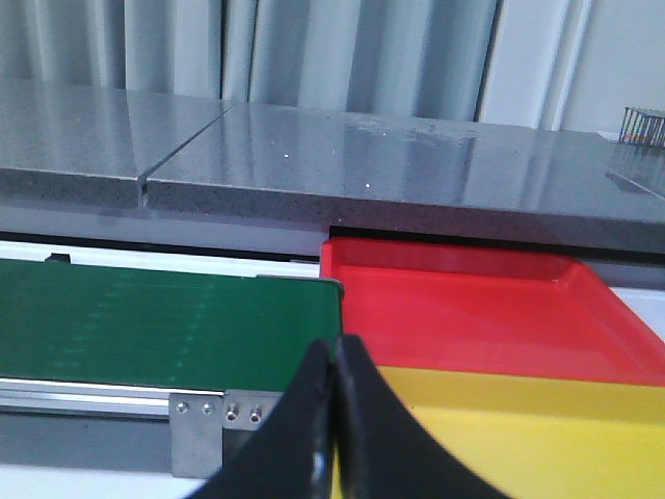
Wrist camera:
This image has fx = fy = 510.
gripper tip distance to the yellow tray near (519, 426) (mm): 345
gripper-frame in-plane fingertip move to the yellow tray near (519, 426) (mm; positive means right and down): [144, 211]
